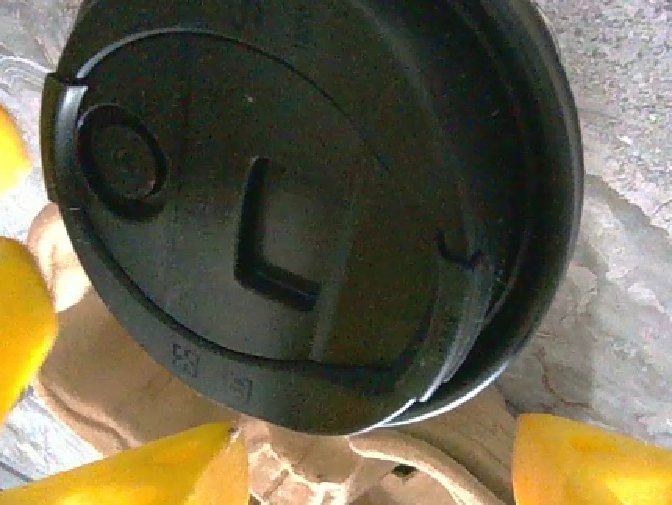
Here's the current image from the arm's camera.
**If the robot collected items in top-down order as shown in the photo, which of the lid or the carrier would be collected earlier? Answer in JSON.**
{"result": "the lid"}

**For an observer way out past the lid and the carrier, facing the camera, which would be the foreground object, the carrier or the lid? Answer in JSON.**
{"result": "the carrier"}

